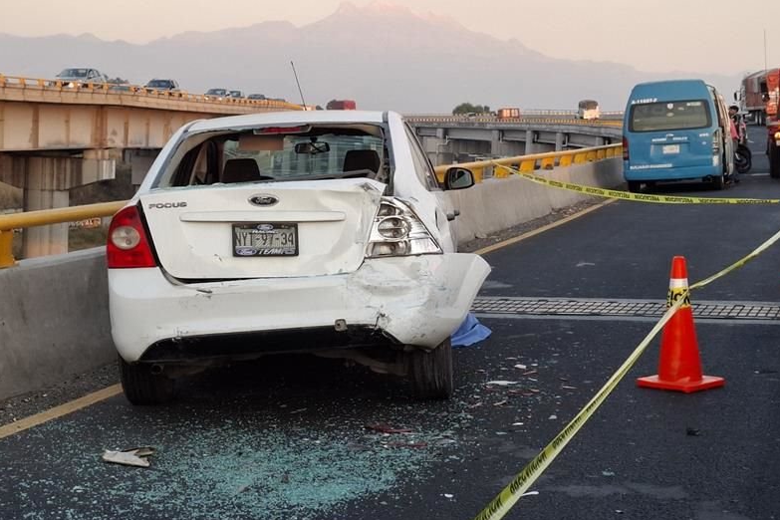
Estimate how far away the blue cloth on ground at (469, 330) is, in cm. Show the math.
Edges: (478, 318), (452, 347)
Actual span ≈ 27.9 cm
Span in pixels = √((478 − 452)² + (347 − 318)²) = 39 px
Focal length ≈ 1270 px
Distance = focal length × actual span ÷ span in pixels = 1270 × 27.9 ÷ 39 = 908.5 cm
